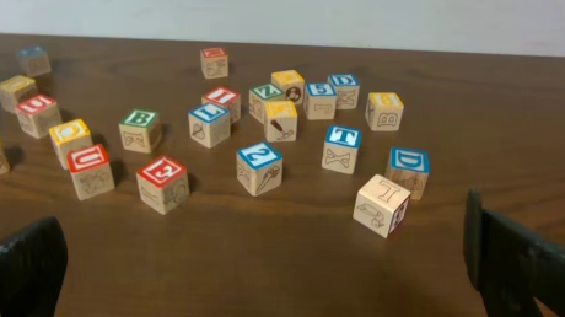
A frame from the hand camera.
Input: In the image, does the yellow-topped cube at column 281, row 109 appear up or down from the blue-lettered cube at column 259, row 159?
Output: up
Input: Where is the red-lettered cube at column 163, row 189 vertically in the frame compared to the yellow-topped cube at column 281, row 109, up or down?
Output: down
Input: Would going 20 centimeters forward take the gripper's fingertips beyond the yellow-topped cube at column 281, row 109?
Output: No.
Input: Will moving the gripper forward by 10 centimeters overshoot the blue-lettered cube at column 259, row 159 at the fingertips?
Output: No.
Input: Someone wants to drag the red-lettered cube at column 163, row 189 to the yellow-topped cube at column 281, row 109. Do they drag it right or left in the picture?
Output: right
Input: To get the blue-lettered cube at column 259, row 159 over to the red-lettered cube at column 163, row 189, would it have to go right or left in the image?
Output: left
